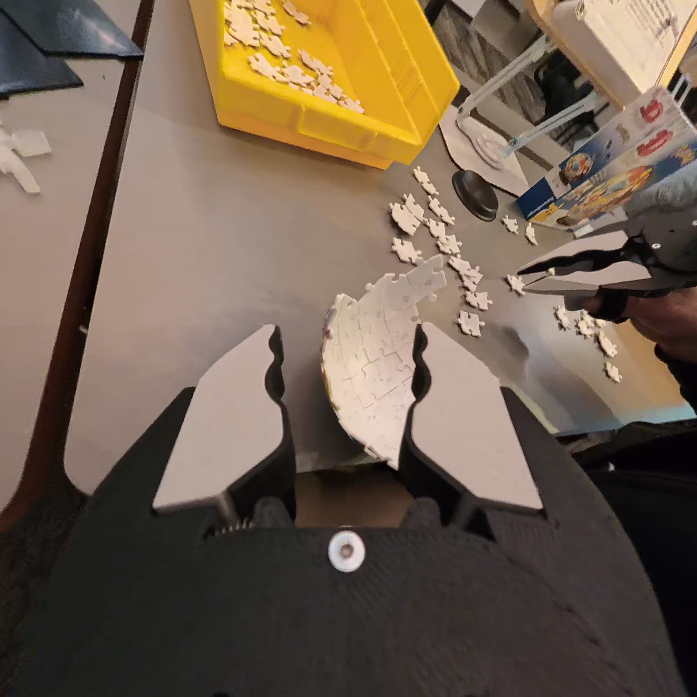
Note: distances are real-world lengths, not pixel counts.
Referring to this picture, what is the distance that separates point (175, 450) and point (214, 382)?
26 mm

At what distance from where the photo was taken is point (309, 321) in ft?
0.74

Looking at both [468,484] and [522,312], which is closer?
[468,484]

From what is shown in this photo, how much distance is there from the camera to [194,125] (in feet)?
0.79

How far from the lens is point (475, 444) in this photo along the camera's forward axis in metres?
0.07

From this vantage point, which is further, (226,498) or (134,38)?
(134,38)

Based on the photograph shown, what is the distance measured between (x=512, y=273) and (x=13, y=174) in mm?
495

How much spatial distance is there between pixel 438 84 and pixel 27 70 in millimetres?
328

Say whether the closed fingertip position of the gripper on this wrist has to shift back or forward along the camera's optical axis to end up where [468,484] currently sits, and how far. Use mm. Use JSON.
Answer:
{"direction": "back", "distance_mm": 80}

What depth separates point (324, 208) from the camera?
0.28 metres

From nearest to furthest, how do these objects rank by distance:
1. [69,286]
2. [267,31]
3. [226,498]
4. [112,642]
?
[112,642]
[226,498]
[69,286]
[267,31]

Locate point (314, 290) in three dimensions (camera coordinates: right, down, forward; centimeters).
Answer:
(-2.8, -4.8, 24.0)

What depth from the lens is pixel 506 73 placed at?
1.355 feet

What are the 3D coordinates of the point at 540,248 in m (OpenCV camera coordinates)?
(0.324, -0.168, 0.493)

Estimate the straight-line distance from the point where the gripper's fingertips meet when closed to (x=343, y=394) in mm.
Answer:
53

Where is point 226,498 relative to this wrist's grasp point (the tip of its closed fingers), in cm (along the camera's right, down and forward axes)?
(-2.6, 4.1, -8.2)

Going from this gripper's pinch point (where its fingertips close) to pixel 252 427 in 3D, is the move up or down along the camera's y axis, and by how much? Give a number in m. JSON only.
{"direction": "down", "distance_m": 0.031}

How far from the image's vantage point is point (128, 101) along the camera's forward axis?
241 mm

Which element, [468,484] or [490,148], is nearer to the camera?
[468,484]

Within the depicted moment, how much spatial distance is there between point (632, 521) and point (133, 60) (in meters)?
0.53

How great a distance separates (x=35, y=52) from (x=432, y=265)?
320 mm

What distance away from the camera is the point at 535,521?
0.06 m

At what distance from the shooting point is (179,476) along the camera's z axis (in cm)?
6.5

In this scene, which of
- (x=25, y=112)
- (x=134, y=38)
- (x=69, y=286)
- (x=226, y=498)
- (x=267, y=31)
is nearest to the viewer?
(x=226, y=498)

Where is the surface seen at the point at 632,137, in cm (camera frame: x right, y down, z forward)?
(37.7, -28.0, 38.9)

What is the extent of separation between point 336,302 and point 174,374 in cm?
10.4

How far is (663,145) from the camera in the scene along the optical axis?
0.41 meters
